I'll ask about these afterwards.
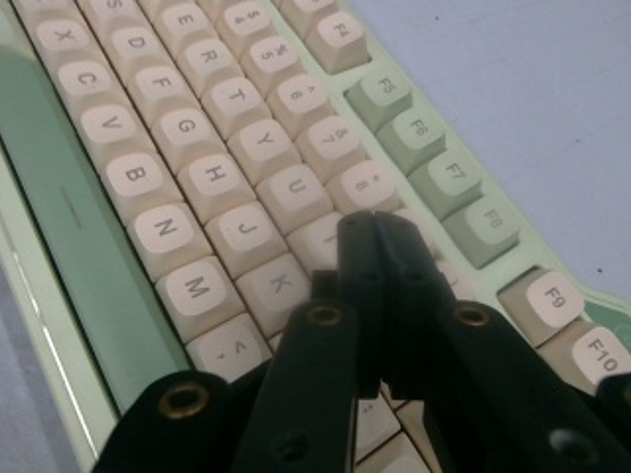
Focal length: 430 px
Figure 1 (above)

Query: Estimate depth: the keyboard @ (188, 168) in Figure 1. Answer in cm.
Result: 12.5
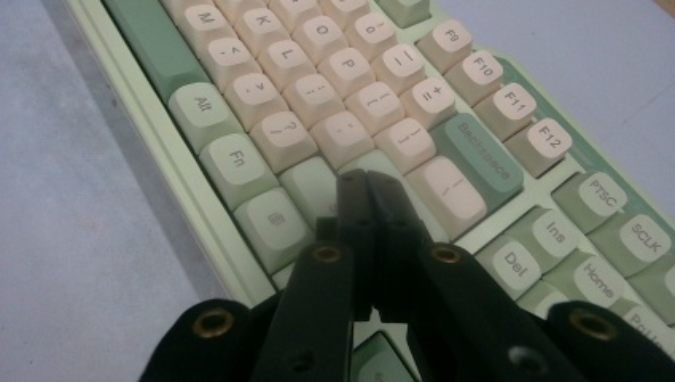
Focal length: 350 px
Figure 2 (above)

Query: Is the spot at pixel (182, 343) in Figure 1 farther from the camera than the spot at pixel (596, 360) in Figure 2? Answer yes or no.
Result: yes
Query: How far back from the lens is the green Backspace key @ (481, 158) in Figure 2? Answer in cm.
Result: 12.2
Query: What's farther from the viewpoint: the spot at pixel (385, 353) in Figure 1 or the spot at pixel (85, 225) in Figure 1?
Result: spot at pixel (85, 225) in Figure 1
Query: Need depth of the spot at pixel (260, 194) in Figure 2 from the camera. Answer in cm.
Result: 10.7
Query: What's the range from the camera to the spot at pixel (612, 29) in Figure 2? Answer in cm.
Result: 25.0
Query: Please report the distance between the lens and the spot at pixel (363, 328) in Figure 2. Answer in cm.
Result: 8.3
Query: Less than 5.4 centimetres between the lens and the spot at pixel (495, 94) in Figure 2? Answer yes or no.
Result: no
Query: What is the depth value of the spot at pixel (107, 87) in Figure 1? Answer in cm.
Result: 13.3
